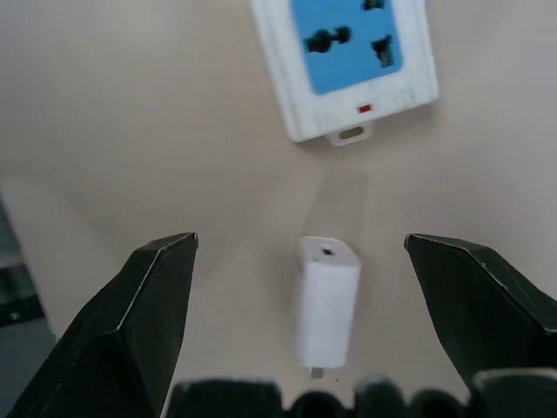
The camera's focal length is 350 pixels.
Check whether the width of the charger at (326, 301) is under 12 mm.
No
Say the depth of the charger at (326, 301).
Roughly 14.5 cm
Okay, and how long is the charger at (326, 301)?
Roughly 5.8 cm
